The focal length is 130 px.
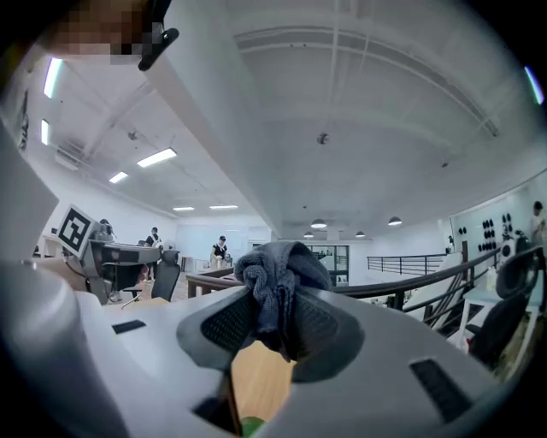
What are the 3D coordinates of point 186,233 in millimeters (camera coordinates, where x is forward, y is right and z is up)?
(5636, -4261, -565)

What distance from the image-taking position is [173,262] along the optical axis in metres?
1.159

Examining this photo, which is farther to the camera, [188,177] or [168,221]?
[168,221]

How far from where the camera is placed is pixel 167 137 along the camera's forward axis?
2162mm

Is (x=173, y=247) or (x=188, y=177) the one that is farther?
(x=173, y=247)

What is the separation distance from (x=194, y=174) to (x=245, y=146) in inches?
122.57

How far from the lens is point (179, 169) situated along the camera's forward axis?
3453 mm

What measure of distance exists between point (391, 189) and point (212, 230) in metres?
7.338

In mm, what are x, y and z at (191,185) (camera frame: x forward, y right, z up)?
(4423, -3209, 1442)

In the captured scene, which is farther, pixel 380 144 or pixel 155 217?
pixel 155 217

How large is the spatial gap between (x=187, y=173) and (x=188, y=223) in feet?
10.137

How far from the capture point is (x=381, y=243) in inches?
217.64

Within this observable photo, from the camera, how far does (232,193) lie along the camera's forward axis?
5.076m

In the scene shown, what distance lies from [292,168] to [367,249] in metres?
6.794

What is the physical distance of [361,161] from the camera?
8.880 feet

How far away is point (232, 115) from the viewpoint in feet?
3.809

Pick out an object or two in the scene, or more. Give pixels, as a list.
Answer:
- cloth [278, 270]

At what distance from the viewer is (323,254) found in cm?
748.9
